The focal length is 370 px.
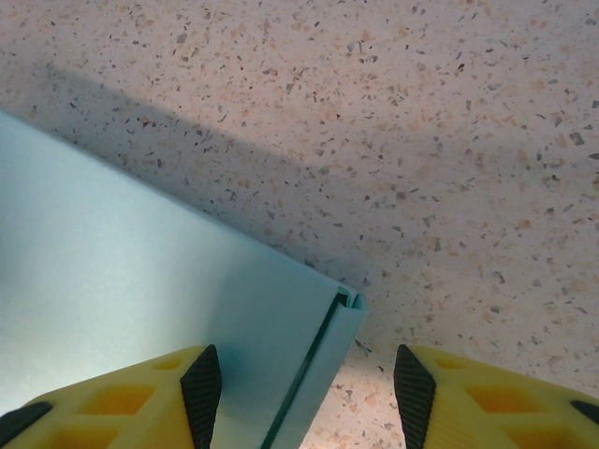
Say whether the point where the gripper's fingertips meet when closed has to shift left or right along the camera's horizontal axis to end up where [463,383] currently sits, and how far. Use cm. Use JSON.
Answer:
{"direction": "right", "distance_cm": 3.0}

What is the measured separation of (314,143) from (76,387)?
10.4 cm

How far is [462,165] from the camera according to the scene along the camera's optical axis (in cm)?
12.6

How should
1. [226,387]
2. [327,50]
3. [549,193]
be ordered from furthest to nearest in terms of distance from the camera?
[327,50], [549,193], [226,387]

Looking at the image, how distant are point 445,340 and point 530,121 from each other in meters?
0.079

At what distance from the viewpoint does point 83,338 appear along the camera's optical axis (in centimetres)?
10.7

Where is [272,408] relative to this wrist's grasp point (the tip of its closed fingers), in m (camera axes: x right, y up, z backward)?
(-0.009, -0.013, -0.003)

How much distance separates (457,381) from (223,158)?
0.369ft

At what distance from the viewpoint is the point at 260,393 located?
9.7cm

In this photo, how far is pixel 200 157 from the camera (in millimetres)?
147

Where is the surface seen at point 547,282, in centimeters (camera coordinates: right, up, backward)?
(8.0, -1.8, -11.7)

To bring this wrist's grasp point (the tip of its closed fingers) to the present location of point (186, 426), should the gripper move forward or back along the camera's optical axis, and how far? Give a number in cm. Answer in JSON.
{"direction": "back", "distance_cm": 2.2}

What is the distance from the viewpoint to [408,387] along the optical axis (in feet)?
0.274

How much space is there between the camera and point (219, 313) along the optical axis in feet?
0.326

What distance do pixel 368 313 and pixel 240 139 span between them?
0.082 metres

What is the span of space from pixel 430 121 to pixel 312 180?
0.153 ft

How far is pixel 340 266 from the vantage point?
13.1 centimetres

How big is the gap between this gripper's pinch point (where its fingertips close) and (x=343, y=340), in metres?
0.011

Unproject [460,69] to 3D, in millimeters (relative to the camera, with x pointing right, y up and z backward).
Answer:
(56, 56, -129)

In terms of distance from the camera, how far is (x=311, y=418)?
0.097 meters

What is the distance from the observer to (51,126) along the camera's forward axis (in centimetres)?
16.5

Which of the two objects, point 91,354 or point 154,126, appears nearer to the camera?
point 91,354

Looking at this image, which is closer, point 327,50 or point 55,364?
point 55,364

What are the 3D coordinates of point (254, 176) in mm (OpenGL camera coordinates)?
(-18, 20, -142)

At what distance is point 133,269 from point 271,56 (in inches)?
3.81

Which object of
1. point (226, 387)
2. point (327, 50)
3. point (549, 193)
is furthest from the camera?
point (327, 50)
